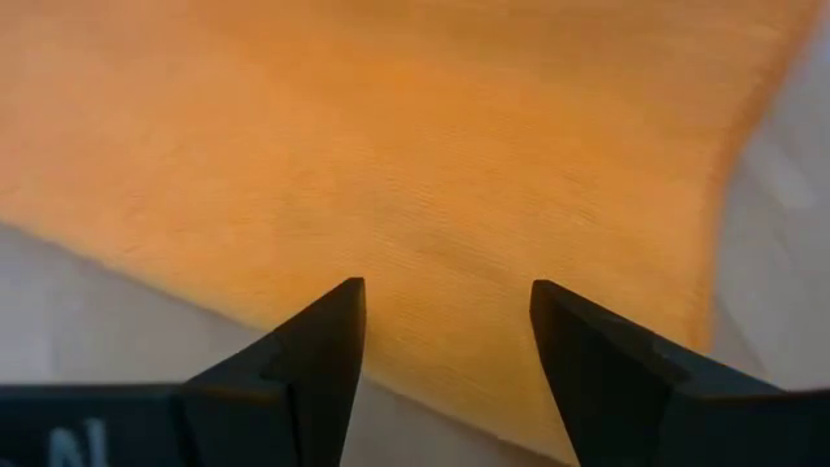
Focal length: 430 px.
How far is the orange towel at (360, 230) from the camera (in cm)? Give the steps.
Real size ≈ 22.7 cm
Opposite edges: (29, 230), (712, 230)
Size in the image = 712 − 29 = 683 px
Depth = focal length × real size / size in the image = 430 × 22.7 / 683 = 14.3 cm
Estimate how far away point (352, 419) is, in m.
0.12
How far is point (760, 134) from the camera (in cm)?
14.2
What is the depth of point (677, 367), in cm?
6.3
